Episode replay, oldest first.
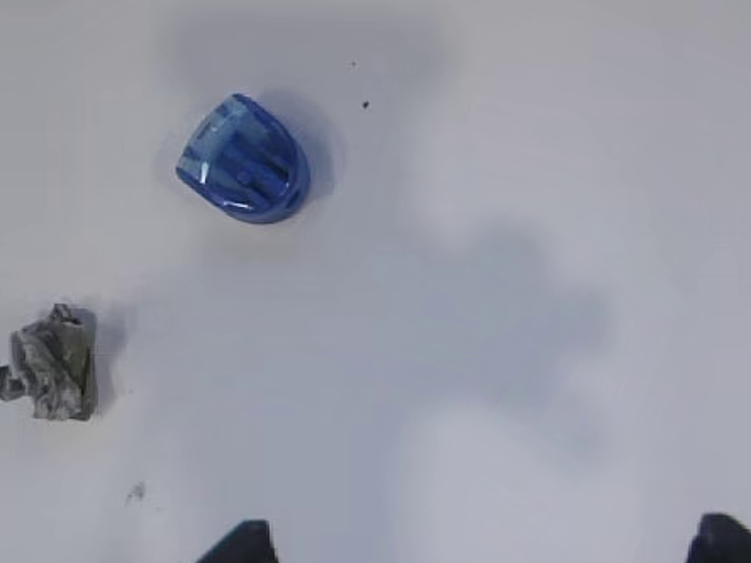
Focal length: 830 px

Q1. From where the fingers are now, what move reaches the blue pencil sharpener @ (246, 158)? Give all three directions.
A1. The blue pencil sharpener @ (246, 158) is 7.4 cm to the left, 2.1 cm up and 18.7 cm forward.

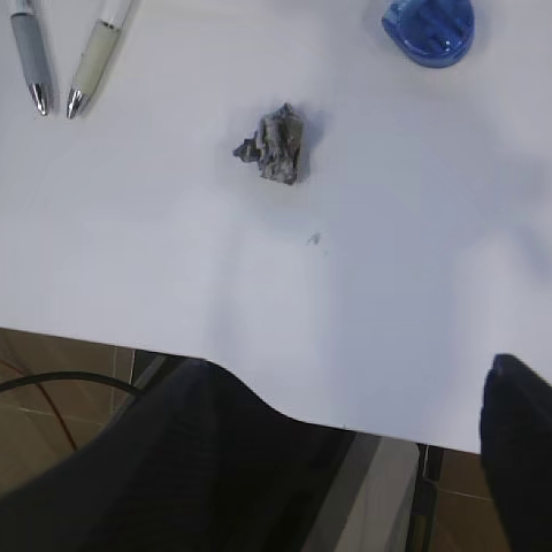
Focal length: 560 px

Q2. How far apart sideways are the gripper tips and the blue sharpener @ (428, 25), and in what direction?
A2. Maybe 4.3 cm to the right.

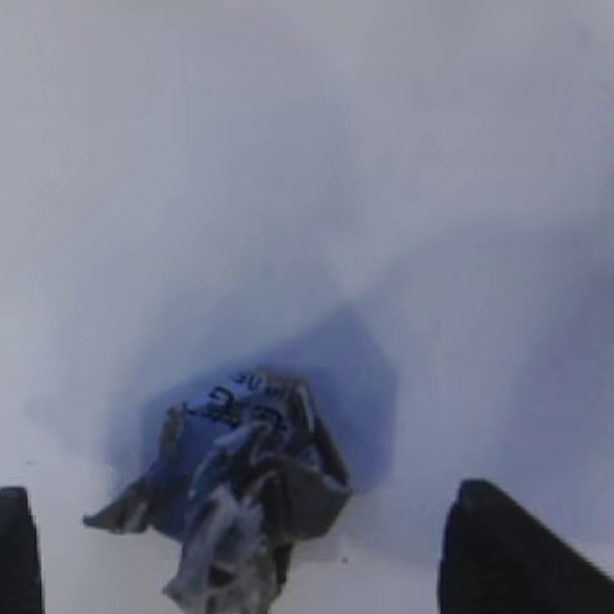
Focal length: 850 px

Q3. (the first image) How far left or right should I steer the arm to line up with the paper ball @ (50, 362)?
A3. For the paper ball @ (50, 362): 13.7 cm to the left.

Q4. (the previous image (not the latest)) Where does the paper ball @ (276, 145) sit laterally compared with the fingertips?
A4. For the paper ball @ (276, 145): 3.0 cm to the left.

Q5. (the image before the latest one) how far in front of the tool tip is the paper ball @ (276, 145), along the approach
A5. About 17.2 cm, forward only.

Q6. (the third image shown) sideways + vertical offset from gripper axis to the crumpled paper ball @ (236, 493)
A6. Roughly 0.0 cm to the right and 0.6 cm up.

